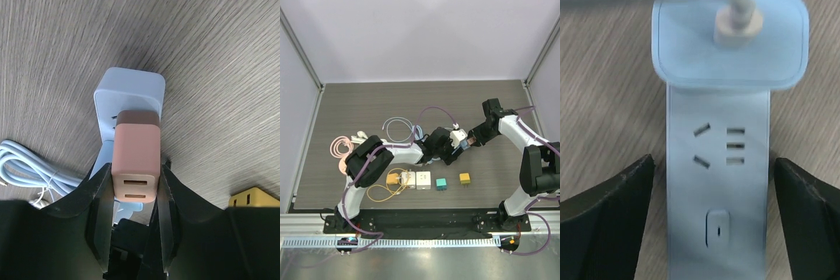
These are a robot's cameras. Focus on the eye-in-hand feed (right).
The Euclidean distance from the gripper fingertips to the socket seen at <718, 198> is 2.8 centimeters.
